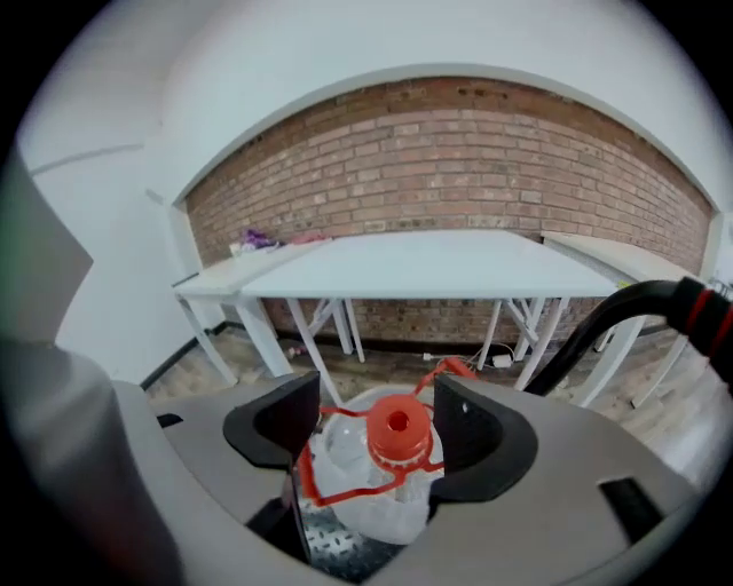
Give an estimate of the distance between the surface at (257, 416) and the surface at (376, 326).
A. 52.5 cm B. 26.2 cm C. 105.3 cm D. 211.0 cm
C. 105.3 cm
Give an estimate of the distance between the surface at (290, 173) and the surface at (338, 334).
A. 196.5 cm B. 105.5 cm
B. 105.5 cm
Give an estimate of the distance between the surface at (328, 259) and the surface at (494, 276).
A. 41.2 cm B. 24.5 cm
A. 41.2 cm
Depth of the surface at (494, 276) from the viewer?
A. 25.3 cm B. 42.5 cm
A. 25.3 cm
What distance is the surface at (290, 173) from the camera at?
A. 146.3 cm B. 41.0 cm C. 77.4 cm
C. 77.4 cm
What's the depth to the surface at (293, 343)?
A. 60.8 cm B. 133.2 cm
B. 133.2 cm
